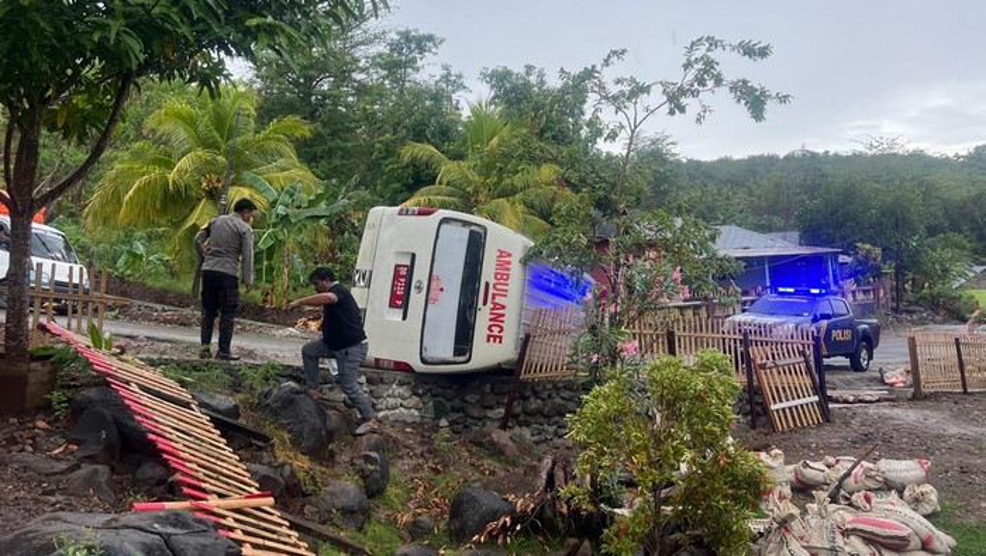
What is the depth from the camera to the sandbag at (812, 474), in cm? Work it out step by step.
Edge pixels: (790, 474), (828, 474)
Actual size parallel to the image plane ≈ 37.1 cm
Size in the image = 828 - 790 = 38 px
Focal length ≈ 840 px
Distance from the camera = focal length · actual size / size in the image = 840 · 37.1 / 38 = 820.1 cm
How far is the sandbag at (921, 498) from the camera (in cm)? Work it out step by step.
Edge pixels: (902, 498), (938, 498)
Actual size parallel to the image plane ≈ 32.4 cm
Size in the image = 938 - 902 = 36 px
Distance from the camera = focal length · actual size / size in the image = 840 · 32.4 / 36 = 756.0 cm
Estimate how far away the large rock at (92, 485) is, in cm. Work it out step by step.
Edge pixels: (64, 483), (113, 483)
Actual size parallel to the image plane ≈ 33.4 cm
Size in the image = 113 - 64 = 49 px
Distance from the camera = focal length · actual size / size in the image = 840 · 33.4 / 49 = 572.6 cm
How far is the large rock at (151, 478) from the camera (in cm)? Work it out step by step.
Edge pixels: (133, 478), (169, 478)
Actual size parallel to the image plane ≈ 26.6 cm
Size in the image = 169 - 133 = 36 px
Distance from the camera = focal length · actual size / size in the image = 840 · 26.6 / 36 = 620.7 cm
